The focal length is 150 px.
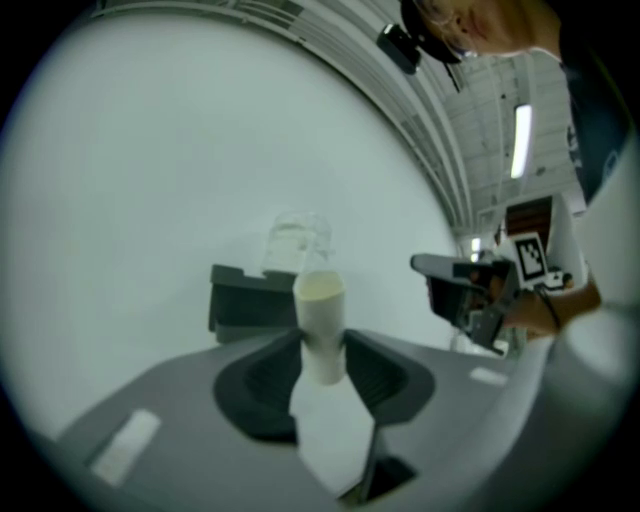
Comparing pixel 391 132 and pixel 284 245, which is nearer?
pixel 284 245

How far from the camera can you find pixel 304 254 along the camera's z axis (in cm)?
20.0

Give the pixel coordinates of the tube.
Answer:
(320,318)

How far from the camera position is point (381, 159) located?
73.2 centimetres

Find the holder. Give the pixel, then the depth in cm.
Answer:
[246, 297], 23.0 cm

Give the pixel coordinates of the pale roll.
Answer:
[295,240]

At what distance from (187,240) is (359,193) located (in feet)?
1.641

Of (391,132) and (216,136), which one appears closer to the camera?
(216,136)

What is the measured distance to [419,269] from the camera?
0.169 meters

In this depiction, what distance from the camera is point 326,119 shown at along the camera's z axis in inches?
18.90

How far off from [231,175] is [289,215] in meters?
0.158

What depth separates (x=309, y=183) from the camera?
0.363m

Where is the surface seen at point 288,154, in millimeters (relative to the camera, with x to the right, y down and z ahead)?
(-83, -256, 336)

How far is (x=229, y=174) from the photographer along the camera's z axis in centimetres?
24.3

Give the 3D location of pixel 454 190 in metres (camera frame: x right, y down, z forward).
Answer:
(2.086, -1.022, 1.807)

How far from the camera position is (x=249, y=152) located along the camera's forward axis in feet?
0.895

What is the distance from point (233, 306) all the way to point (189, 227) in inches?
5.73

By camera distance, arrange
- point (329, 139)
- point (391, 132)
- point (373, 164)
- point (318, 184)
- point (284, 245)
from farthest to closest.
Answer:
point (391, 132) → point (373, 164) → point (329, 139) → point (318, 184) → point (284, 245)

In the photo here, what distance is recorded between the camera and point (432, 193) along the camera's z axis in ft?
5.732

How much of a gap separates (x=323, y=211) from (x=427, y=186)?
1.955 meters
